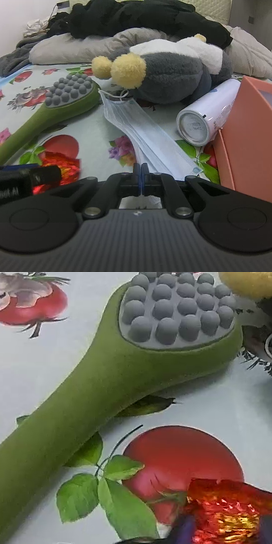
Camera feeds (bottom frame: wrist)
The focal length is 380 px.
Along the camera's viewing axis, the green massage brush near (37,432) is 7 inches out.
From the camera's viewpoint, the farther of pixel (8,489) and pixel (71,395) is pixel (71,395).
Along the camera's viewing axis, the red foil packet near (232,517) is 6 inches out.
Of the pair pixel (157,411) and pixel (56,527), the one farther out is pixel (157,411).
